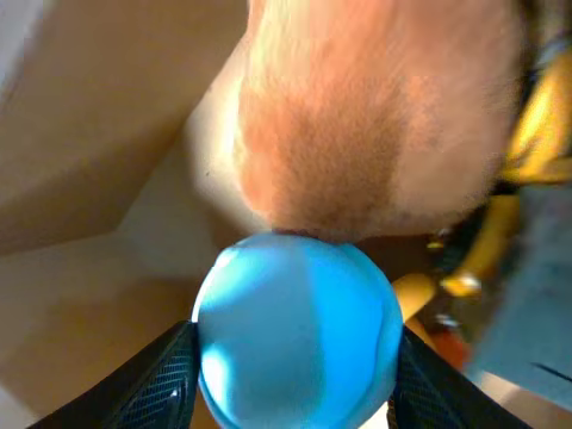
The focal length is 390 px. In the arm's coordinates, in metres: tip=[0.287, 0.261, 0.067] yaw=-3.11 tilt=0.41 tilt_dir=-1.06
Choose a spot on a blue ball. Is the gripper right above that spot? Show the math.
Blue ball: at (299, 330)
Where the gripper would land: (286, 354)
Gap right in the picture: about 0.004 m
Gap up in the picture: about 0.009 m
Picture right, in the arm's axes = (cos(yaw), sin(yaw)) = (cos(-3.11), sin(-3.11)) = (-1.000, -0.032)
Picture up, in the arm's axes = (-sin(yaw), cos(yaw)) = (0.032, -1.000)
Move = gap right * picture right + gap up * picture up = 0.004 * (-1.000, -0.032) + 0.009 * (0.032, -1.000) = (-0.004, -0.009) m
Goal = tip + move = (0.287, 0.261) + (-0.004, -0.009) = (0.283, 0.252) m
Distance to move = sqrt((-0.004)^2 + (-0.009)^2) = 0.010 m
Lined up (within 0.02 m)? 0.010 < 0.02, so yes
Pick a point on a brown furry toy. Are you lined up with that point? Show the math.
Brown furry toy: at (373, 119)
Where the gripper would land: (286, 354)
Gap right in the picture: about 0.019 m
Gap up in the picture: about 0.056 m
Picture right, in the arm's axes = (cos(yaw), sin(yaw)) = (cos(-3.11), sin(-3.11)) = (-1.000, -0.032)
Picture up, in the arm's axes = (-sin(yaw), cos(yaw)) = (0.032, -1.000)
Move = gap right * picture right + gap up * picture up = 0.019 * (-1.000, -0.032) + 0.056 * (0.032, -1.000) = (-0.017, -0.057) m
Goal = tip + move = (0.287, 0.261) + (-0.017, -0.057) = (0.270, 0.204) m
Distance to move = sqrt((-0.017)^2 + (-0.057)^2) = 0.059 m
Lined up (within 0.02 m)? 0.059 >= 0.02, so no
